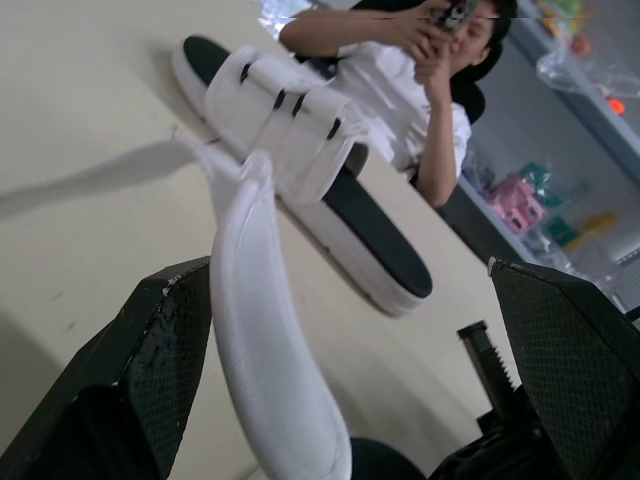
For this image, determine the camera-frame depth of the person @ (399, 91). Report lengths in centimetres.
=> I'd say 98 cm.
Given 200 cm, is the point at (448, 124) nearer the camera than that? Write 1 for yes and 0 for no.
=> 1
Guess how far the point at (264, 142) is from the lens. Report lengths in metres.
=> 0.26 m or so.
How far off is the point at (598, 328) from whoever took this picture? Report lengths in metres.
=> Depth: 0.06 m.
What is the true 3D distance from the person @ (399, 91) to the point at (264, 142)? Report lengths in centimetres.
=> Roughly 82 cm in a straight line.
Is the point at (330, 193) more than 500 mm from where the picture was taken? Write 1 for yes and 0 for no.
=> 0
